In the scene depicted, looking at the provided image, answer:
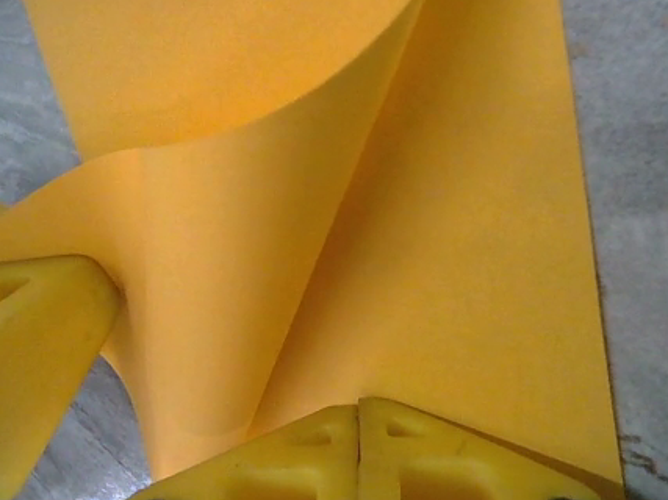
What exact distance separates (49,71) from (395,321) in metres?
0.089

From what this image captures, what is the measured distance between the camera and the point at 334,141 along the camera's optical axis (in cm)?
7.1

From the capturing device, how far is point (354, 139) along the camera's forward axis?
0.235 feet

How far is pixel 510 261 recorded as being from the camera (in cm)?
6.7

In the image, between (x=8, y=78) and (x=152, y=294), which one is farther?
(x=8, y=78)

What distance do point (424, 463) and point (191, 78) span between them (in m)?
0.064

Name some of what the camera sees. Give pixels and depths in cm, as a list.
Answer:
- sheet [321,61]: 7.5 cm

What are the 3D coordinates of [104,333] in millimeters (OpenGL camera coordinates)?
(-41, -15, -111)

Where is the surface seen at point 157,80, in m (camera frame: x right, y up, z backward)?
(-0.029, 0.028, -0.099)

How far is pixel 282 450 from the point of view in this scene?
7.8cm

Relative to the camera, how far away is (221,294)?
0.280 ft

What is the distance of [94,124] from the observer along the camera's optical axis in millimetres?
117

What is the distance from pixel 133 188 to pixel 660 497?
8.1cm

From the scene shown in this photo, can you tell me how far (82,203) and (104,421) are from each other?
98mm

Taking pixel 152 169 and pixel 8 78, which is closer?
pixel 152 169

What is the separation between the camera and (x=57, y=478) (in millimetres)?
237

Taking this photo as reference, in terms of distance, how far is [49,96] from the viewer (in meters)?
0.125

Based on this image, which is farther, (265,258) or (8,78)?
(8,78)
